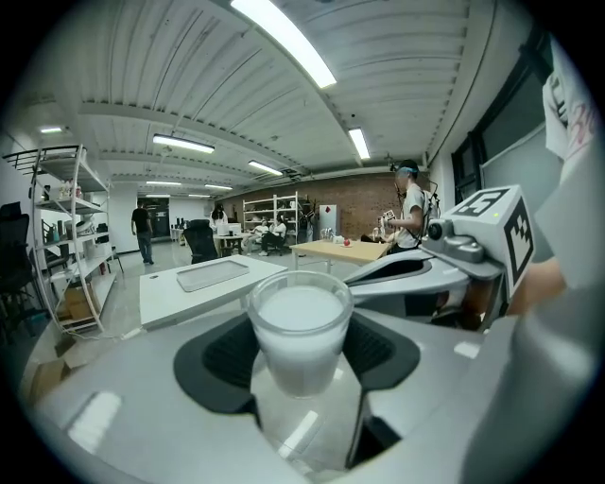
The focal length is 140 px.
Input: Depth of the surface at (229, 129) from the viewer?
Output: about 180 cm
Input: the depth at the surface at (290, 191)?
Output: about 434 cm
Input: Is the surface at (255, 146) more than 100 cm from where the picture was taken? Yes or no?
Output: yes
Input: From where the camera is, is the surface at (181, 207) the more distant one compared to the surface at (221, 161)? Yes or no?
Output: yes
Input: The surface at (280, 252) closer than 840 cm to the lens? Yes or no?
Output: yes
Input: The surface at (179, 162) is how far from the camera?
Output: about 240 cm
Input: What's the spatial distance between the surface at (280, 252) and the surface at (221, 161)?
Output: about 274 cm
